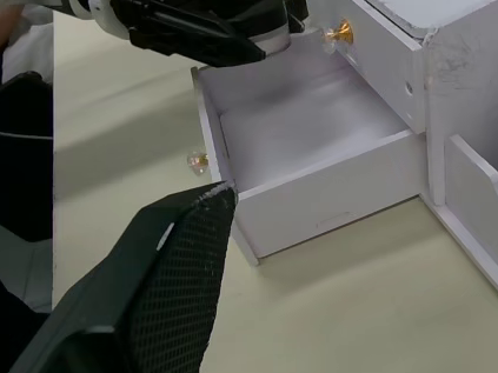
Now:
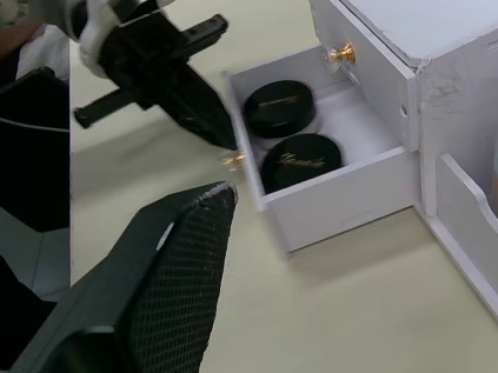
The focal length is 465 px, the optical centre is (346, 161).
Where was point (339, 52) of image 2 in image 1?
[336, 31]
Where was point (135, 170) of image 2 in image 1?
[122, 167]
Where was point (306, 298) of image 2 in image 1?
[307, 296]
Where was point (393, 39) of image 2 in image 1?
[396, 9]
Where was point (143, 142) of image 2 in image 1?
[129, 139]
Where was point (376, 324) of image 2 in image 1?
[384, 322]
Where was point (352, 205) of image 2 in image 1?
[354, 195]
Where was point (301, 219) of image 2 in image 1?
[300, 211]
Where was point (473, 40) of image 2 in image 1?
[484, 6]
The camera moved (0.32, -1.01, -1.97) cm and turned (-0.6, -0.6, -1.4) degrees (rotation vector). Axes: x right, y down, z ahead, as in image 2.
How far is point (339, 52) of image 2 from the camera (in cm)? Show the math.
Match in image 1: (336, 31)
Lens distortion: small
With the camera's turn undone = (336, 31) rotated by (0.6, 0.6, 1.4) degrees = (344, 26)
Disparity in y = 26 - 52 = -26 px
Pixels from centre = 26 - 161 = -135 px
Depth = (focal length × move down - pixels from centre × move ahead) / disparity = (465 × (-1.01) - (-135) × (-1.97)) / (-26) = (-469.65 - 265.95) / (-26) = -735.6 / (-26) = 28.3 cm
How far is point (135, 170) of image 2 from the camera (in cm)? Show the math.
Match in image 1: (122, 167)
Lens distortion: small
With the camera's turn undone = (122, 167) rotated by (0.6, 0.6, 1.4) degrees = (128, 157)
Disparity in y = 157 - 170 = -13 px
Pixels from centre = 157 - 161 = -4 px
Depth = (focal length × move down - pixels from centre × move ahead) / disparity = (465 × (-1.01) - (-4) × (-1.97)) / (-13) = (-469.65 - 7.88) / (-13) = -477.53 / (-13) = 36.7 cm
